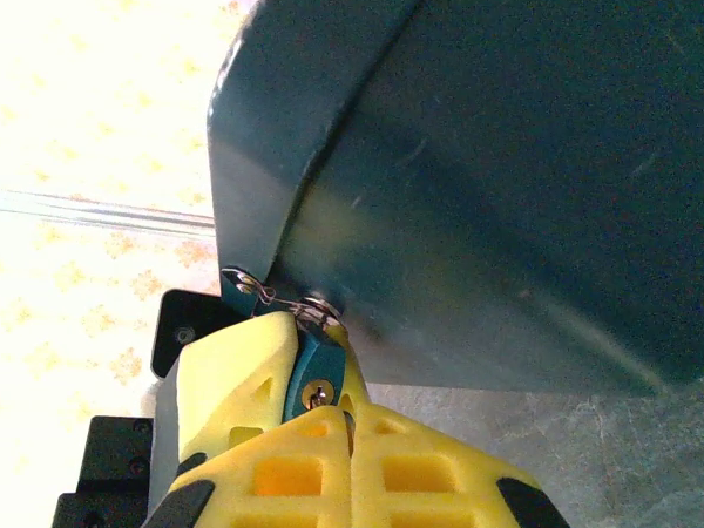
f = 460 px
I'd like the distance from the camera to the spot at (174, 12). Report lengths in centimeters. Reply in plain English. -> The distance between the lens and the spot at (174, 12) is 47.8 centimeters.
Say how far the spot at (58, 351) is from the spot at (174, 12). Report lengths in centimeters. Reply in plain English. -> The distance separating the spot at (58, 351) and the spot at (174, 12) is roughly 54.4 centimeters.
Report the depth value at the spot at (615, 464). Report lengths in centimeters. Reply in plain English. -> From the viewpoint of this photo, the spot at (615, 464) is 13.8 centimeters away.
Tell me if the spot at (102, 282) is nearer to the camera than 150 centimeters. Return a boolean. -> True
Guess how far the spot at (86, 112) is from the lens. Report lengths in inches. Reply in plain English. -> The spot at (86, 112) appears at a camera distance of 24.2 inches.
